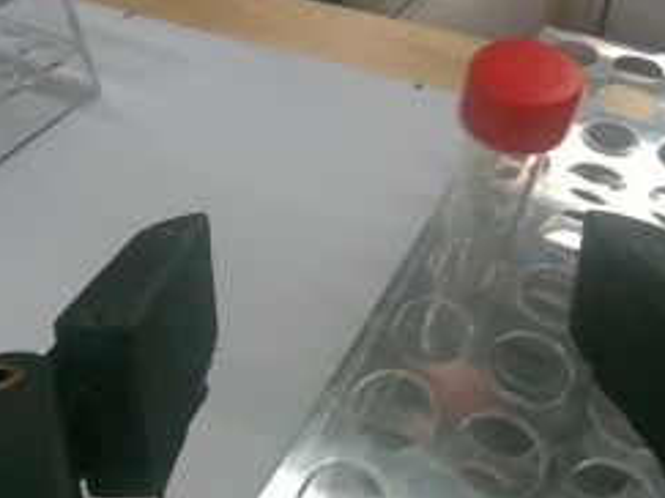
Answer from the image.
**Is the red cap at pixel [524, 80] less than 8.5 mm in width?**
no

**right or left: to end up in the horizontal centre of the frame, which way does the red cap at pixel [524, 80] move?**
left

